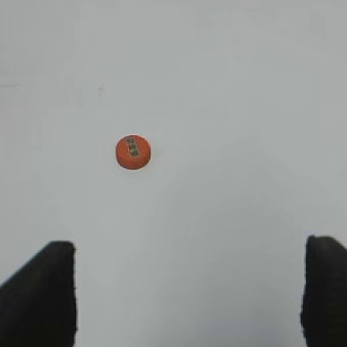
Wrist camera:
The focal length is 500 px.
### How much does the wrist need to advance for the fingertips to be even with the cap at (133, 152) in cm? Round it. Write numbers in words.
Twenty-nine centimetres

### L/R offset to the cap at (133, 152) from the tips in cm? Round it. Write numbers in words.
Left by four centimetres

